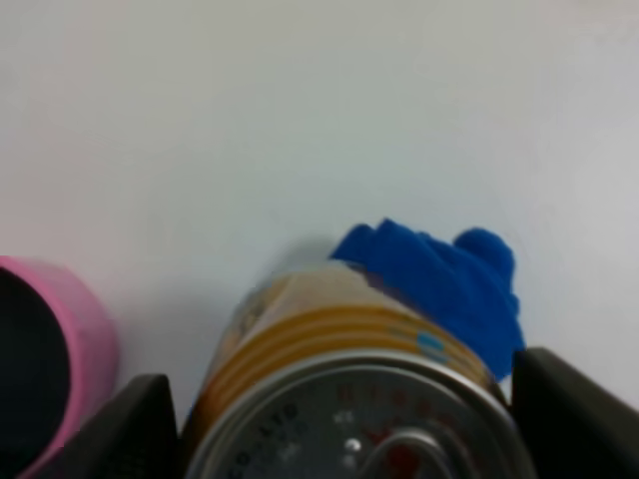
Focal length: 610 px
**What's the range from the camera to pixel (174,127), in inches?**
About 10.4 inches

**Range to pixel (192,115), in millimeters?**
About 265 millimeters

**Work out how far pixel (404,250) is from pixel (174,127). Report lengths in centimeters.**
About 11.7 centimeters

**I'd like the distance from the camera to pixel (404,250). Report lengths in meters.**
About 0.217 meters

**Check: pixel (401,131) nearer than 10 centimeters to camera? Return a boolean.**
False

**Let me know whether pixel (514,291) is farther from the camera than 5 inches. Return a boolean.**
True

